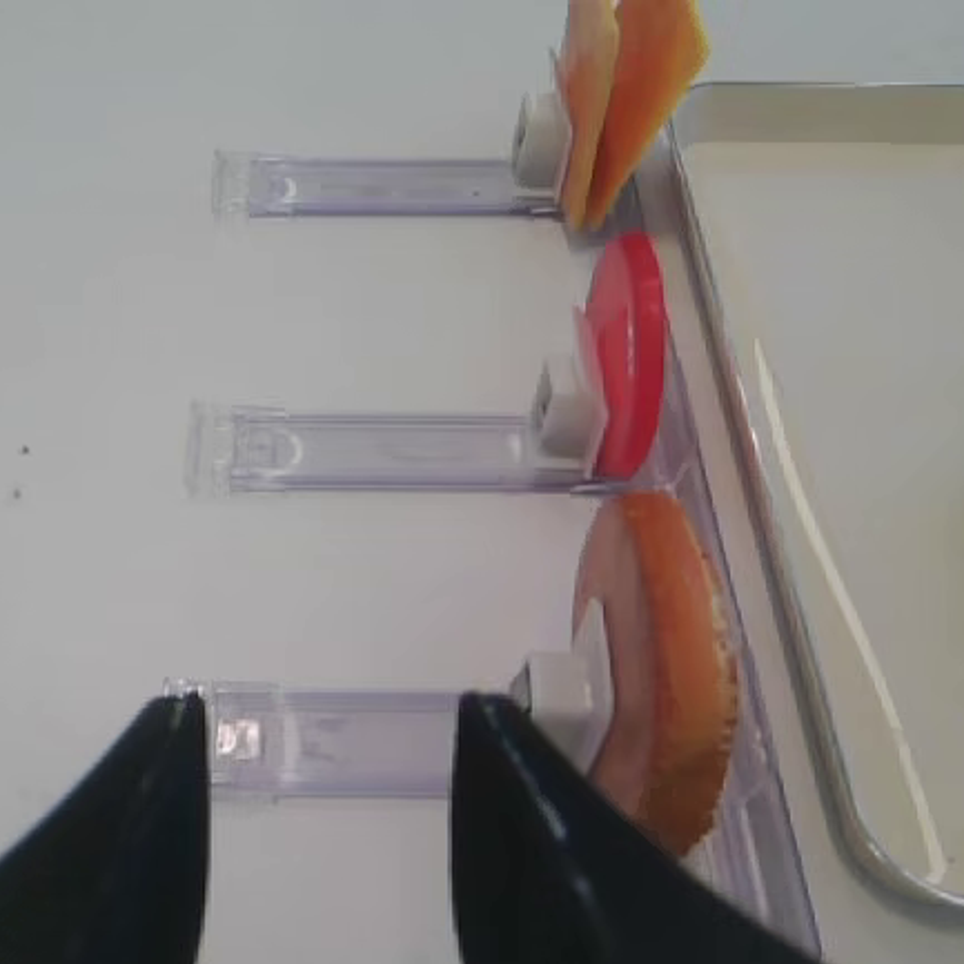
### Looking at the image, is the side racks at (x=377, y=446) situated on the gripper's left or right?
right

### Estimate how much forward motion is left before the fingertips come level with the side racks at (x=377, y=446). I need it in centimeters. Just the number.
27.7

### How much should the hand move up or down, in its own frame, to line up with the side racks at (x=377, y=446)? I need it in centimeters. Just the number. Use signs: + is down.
6.3

